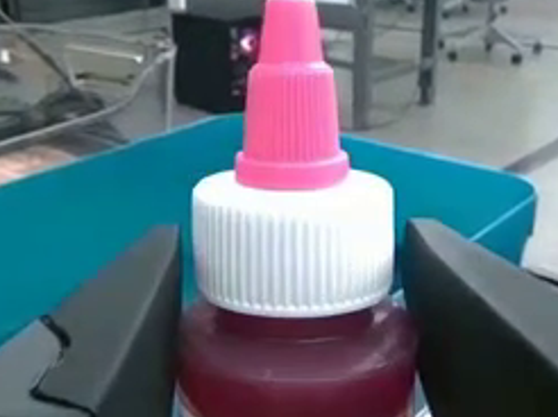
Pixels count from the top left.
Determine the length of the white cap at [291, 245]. ~1.0 inches
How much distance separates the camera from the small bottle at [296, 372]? ~3.5 inches
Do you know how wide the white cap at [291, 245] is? ~0.6 inches
